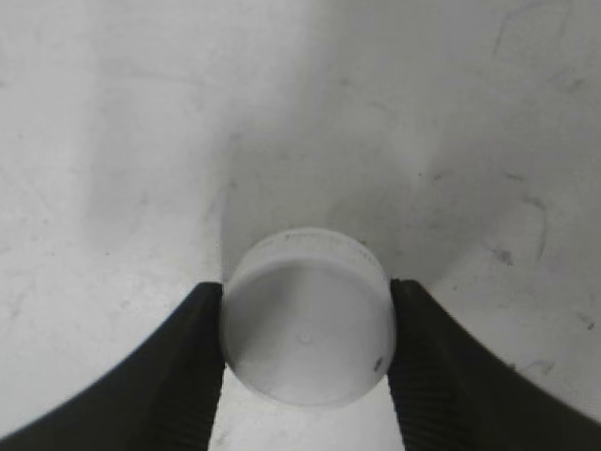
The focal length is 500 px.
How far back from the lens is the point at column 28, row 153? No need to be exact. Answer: 12 cm.
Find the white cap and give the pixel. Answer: column 307, row 318
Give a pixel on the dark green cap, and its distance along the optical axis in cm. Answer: Not in frame.
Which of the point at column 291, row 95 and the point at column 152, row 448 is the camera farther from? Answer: The point at column 291, row 95.
